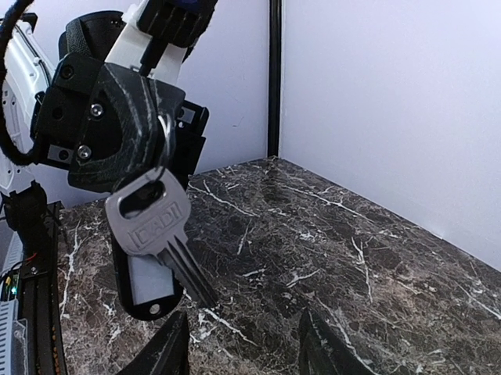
**Question:** sideways and vertical correction to aim the gripper at the key at [150, 230] in centimetres?
**Answer:** 2.6 cm left and 4.6 cm up

**Question:** What depth does the camera see the key at [150, 230] at in centimetres?
**Answer:** About 7.0 cm

